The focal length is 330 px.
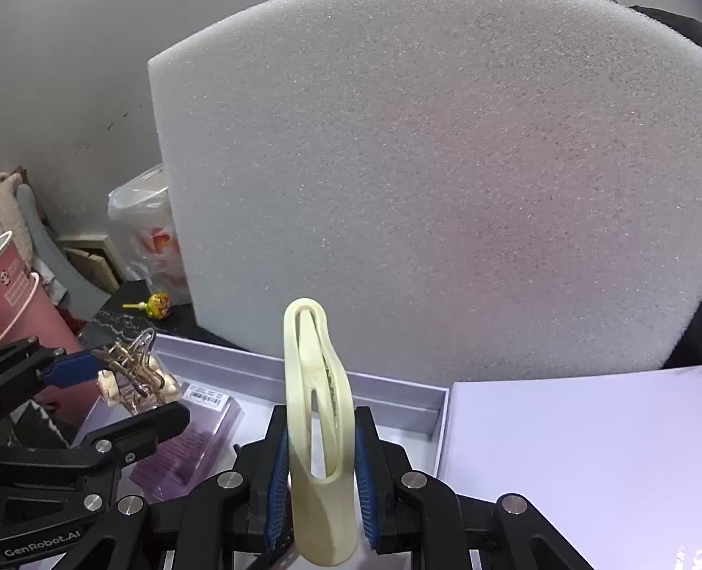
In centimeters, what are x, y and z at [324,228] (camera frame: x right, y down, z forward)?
(-1.3, -2.9, 16.9)

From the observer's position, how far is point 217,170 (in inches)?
7.27

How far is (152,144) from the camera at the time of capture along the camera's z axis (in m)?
0.458

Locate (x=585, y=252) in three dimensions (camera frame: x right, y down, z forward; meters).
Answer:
(0.095, -0.016, 0.110)

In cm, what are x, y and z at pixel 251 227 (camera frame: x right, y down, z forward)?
(-6.0, -3.6, 19.5)

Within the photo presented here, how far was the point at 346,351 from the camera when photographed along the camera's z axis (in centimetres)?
20.7

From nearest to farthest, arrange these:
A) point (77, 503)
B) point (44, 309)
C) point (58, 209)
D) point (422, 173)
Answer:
point (77, 503) → point (422, 173) → point (44, 309) → point (58, 209)

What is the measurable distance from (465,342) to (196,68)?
21.5 centimetres

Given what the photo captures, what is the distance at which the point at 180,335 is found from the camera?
0.946 feet

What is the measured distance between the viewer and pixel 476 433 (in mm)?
134

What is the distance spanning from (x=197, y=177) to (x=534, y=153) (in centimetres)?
19.4

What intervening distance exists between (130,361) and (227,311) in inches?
4.81

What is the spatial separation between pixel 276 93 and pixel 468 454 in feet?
0.619

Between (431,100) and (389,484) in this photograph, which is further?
(431,100)

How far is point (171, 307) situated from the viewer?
0.317 meters

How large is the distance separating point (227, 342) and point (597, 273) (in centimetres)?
27.2

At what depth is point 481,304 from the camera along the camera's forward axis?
0.482ft

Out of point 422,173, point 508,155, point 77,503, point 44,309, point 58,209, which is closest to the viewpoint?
point 77,503

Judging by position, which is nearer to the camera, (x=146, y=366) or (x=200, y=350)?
(x=146, y=366)

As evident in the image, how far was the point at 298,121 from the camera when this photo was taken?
14.2 centimetres

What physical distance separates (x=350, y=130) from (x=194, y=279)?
19.1cm

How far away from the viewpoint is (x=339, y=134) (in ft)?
0.448

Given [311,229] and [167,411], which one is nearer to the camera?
[167,411]
